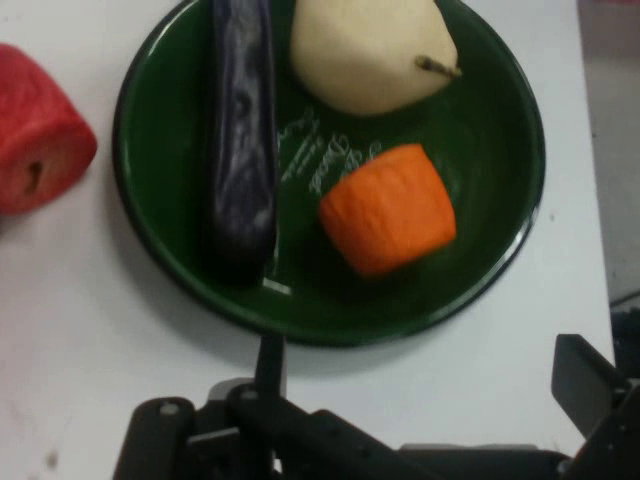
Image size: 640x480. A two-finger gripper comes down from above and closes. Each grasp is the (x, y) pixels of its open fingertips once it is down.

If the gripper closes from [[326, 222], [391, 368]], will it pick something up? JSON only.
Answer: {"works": false, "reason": "finger_hits_object"}

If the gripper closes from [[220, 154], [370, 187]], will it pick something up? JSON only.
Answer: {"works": false, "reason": "finger_hits_object"}

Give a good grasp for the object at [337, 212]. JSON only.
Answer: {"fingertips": [[318, 259], [453, 192]]}

